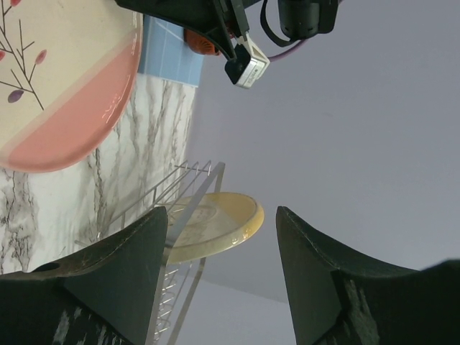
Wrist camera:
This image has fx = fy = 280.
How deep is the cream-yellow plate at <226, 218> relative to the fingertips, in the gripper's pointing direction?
around 0.124 meters
